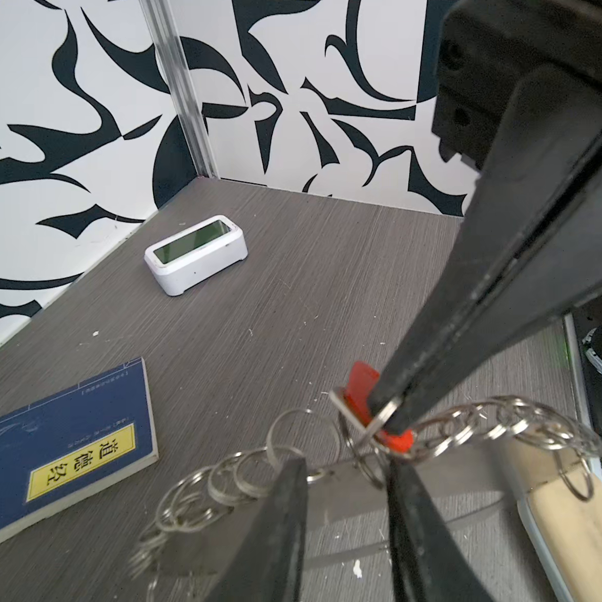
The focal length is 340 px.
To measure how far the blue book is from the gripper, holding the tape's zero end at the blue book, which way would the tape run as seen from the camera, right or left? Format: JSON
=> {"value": "right"}
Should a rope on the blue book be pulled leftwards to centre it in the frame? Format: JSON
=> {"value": "no"}
